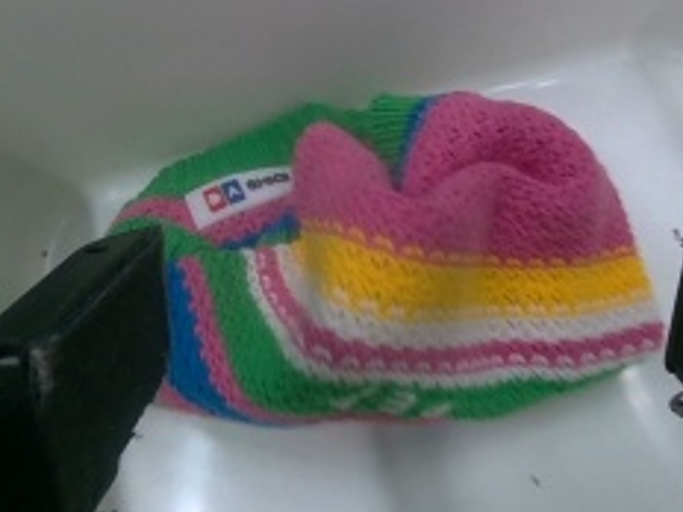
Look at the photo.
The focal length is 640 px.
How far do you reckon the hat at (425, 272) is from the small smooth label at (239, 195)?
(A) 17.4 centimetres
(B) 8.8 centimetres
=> (B)
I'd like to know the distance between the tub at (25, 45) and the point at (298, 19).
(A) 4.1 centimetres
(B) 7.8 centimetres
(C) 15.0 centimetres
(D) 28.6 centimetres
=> (B)
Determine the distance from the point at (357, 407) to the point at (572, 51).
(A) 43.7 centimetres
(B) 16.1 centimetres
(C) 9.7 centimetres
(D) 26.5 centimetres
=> (B)
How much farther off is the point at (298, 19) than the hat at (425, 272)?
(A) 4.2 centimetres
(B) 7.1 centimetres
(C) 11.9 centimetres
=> (A)
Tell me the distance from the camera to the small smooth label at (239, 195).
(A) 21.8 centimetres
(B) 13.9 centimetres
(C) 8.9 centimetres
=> (A)
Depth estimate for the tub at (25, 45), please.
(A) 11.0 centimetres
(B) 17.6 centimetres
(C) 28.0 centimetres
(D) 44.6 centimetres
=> (B)
